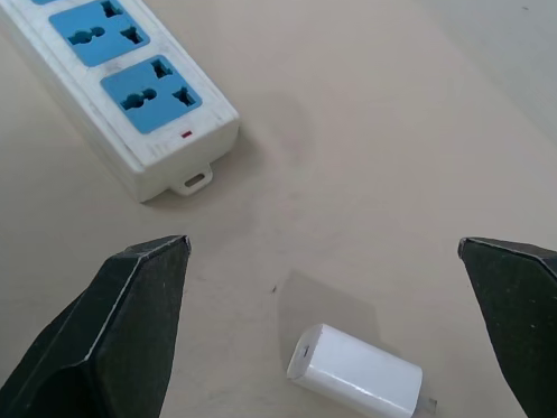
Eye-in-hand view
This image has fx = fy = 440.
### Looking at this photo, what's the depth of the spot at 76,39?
Looking through the camera, the spot at 76,39 is about 21 centimeters away.

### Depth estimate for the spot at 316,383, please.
The z-distance from the camera to the spot at 316,383 is 18 centimeters.

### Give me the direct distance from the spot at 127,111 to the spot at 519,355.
The real-world distance between the spot at 127,111 and the spot at 519,355 is approximately 17 centimeters.

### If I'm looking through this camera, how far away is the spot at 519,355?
The spot at 519,355 sits 8 centimeters from the camera.

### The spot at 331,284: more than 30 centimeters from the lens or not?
no

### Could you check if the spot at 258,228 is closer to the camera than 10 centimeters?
no

